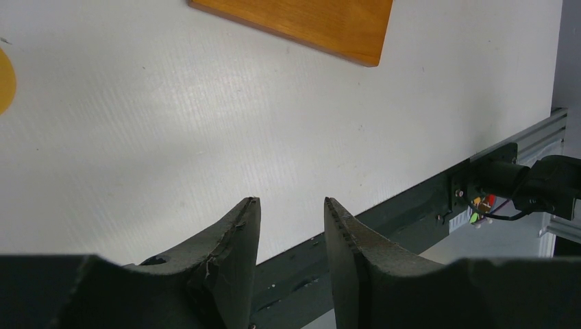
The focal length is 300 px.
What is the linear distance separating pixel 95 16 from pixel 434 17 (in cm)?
39.6

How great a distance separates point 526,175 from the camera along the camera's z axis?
45.8cm

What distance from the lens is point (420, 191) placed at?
47.0 centimetres

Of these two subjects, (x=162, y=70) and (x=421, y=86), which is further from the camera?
(x=421, y=86)

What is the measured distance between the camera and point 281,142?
0.334 m

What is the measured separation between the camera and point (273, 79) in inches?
12.30

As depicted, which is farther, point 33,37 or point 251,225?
point 33,37

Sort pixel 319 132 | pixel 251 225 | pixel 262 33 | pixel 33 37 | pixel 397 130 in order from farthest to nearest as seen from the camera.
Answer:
pixel 397 130
pixel 319 132
pixel 262 33
pixel 33 37
pixel 251 225

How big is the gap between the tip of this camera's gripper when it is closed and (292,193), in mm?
207

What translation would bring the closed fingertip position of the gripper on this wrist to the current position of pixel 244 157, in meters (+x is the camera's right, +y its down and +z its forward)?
(-0.052, -0.030, 0.167)

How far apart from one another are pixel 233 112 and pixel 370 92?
17.9 cm

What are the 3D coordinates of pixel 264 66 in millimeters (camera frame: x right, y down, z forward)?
(-32, -105, 305)

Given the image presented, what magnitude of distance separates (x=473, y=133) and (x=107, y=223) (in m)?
0.541

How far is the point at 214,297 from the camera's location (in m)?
0.068

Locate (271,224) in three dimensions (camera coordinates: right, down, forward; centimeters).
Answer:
(-2.7, 6.7, 35.2)

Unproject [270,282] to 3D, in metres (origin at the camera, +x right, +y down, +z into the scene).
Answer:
(-0.030, 0.142, 0.371)

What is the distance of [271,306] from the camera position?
0.380 m

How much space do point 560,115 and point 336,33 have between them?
2.060ft

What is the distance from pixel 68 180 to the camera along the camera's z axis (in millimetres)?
247

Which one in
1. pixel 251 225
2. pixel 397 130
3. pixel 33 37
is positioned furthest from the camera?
pixel 397 130

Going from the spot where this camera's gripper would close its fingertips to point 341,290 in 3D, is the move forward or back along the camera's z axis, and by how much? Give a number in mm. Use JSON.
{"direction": "back", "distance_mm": 53}

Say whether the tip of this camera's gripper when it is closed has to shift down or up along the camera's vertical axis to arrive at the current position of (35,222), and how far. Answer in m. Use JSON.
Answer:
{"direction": "down", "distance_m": 0.027}

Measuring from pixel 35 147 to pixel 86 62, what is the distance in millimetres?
79

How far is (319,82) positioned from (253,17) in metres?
0.104

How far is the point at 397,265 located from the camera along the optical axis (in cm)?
6.8

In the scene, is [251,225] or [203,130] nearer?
[251,225]

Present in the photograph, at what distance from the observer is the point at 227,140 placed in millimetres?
304
